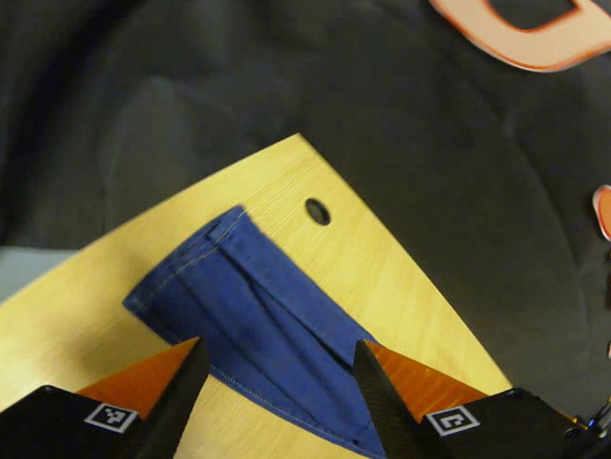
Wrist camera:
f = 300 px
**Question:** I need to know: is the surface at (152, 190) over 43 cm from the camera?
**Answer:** yes

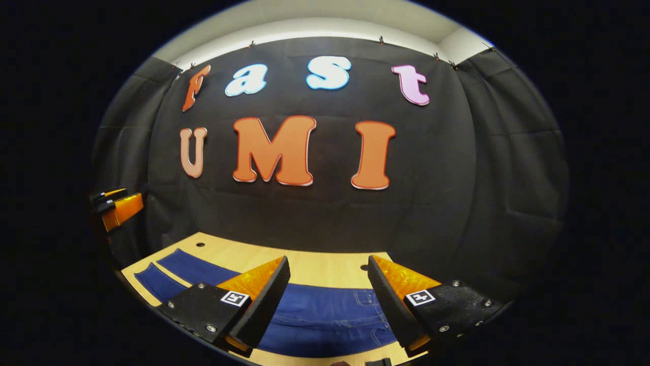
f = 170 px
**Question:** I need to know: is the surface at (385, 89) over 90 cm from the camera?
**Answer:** no

